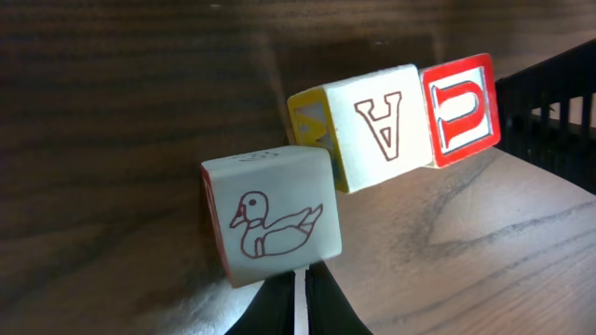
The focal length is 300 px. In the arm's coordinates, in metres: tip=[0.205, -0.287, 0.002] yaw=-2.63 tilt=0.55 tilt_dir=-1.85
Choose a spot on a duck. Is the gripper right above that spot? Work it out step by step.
Duck: at (272, 238)
Spot straight below the gripper: (282, 259)
Gap right in the picture ≈ -0.013 m
Gap up in the picture ≈ 0.018 m
Picture right, in the arm's axes = (cos(yaw), sin(yaw)) = (cos(-2.63), sin(-2.63)) = (-0.872, -0.490)
Picture up, in the arm's axes = (-sin(yaw), cos(yaw)) = (0.490, -0.872)
Move = gap right × picture right + gap up × picture up = -0.013 × (-0.872, -0.490) + 0.018 × (0.490, -0.872) = (0.020, -0.009) m
New position = tip + move = (0.205, -0.287) + (0.020, -0.009) = (0.225, -0.296) m
Length of the move = √(0.020² + (-0.009)²) = 0.022 m
Lined up (within 0.02 m)? 0.022 ≥ 0.02, so no
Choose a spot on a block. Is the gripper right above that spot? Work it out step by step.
Block: at (358, 115)
Spot straight below the gripper: (282, 259)
Gap right in the picture ≈ 0.010 m
Gap up in the picture ≈ 0.048 m
Picture right, in the arm's axes = (cos(yaw), sin(yaw)) = (cos(-2.63), sin(-2.63)) = (-0.872, -0.490)
Picture up, in the arm's axes = (-sin(yaw), cos(yaw)) = (0.490, -0.872)
Move = gap right × picture right + gap up × picture up = 0.010 × (-0.872, -0.490) + 0.048 × (0.490, -0.872) = (0.015, -0.047) m
New position = tip + move = (0.205, -0.287) + (0.015, -0.047) = (0.220, -0.334) m
Length of the move = √(0.015² + (-0.047)²) = 0.049 m
Lined up (within 0.02 m)? 0.049 ≥ 0.02, so no
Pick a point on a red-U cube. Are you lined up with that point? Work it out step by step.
Red-U cube: at (458, 82)
Spot straight below the gripper: (282, 259)
Gap right in the picture ≈ 0.044 m
Gap up in the picture ≈ 0.060 m
Picture right, in the arm's axes = (cos(yaw), sin(yaw)) = (cos(-2.63), sin(-2.63)) = (-0.872, -0.490)
Picture up, in the arm's axes = (-sin(yaw), cos(yaw)) = (0.490, -0.872)
Move = gap right × picture right + gap up × picture up = 0.044 × (-0.872, -0.490) + 0.060 × (0.490, -0.872) = (-0.009, -0.074) m
New position = tip + move = (0.205, -0.287) + (-0.009, -0.074) = (0.196, -0.361) m
Length of the move = √((-0.009)² + (-0.074)²) = 0.075 m
Lined up (within 0.02 m)? 0.075 ≥ 0.02, so no
